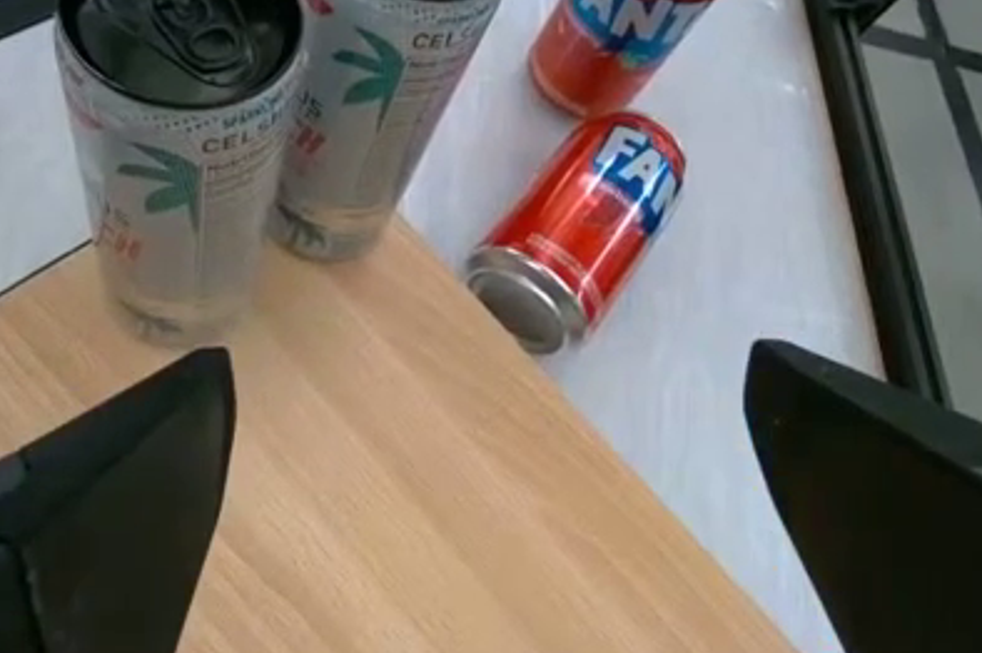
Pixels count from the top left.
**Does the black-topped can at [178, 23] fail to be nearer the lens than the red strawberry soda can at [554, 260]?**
no

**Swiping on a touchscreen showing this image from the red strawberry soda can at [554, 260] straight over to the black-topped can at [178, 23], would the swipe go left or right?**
left

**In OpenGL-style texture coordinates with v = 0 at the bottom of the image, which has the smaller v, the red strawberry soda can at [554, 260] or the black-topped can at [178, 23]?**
the red strawberry soda can

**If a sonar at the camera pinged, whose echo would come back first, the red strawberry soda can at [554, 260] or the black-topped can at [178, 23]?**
the black-topped can

